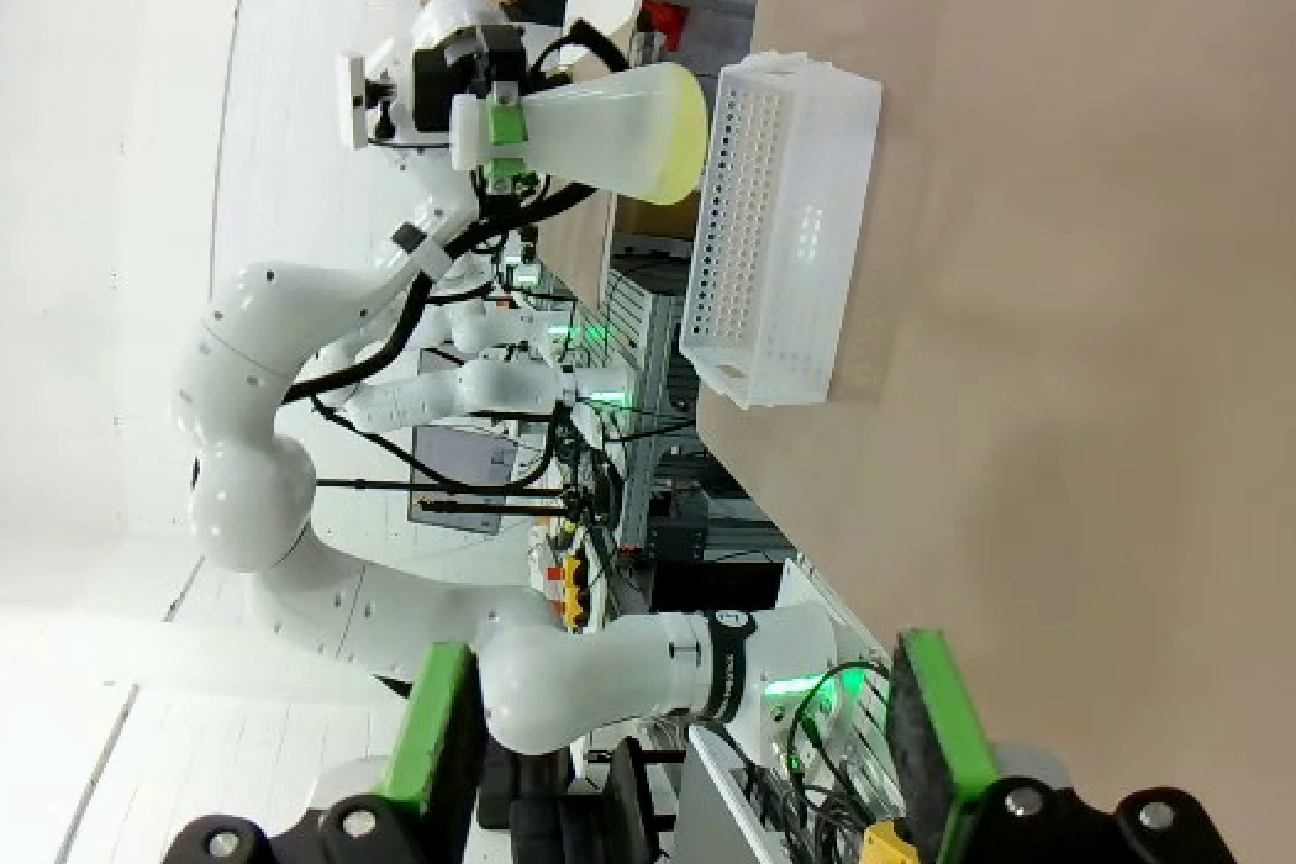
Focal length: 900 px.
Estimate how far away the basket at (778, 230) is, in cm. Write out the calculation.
Physical size ≈ 27.6 cm
Edge pixels: (755, 405), (805, 55)
Apparent size = √((805 − 755)² + (405 − 55)²) = 354 px
Distance from the camera = focal length × physical size ÷ apparent size = 900 × 27.6 ÷ 354 = 70.2 cm
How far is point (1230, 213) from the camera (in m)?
0.34
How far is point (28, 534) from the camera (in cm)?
372.1
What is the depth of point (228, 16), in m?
3.32
